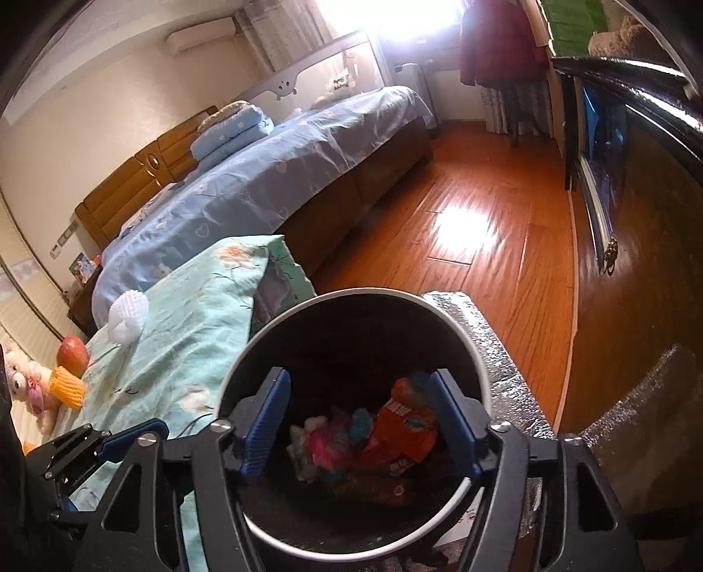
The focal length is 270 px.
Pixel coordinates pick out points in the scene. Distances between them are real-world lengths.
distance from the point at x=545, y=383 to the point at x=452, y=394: 60 cm
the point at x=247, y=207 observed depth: 67 cm
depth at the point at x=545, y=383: 51 cm
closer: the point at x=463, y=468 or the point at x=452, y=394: the point at x=463, y=468
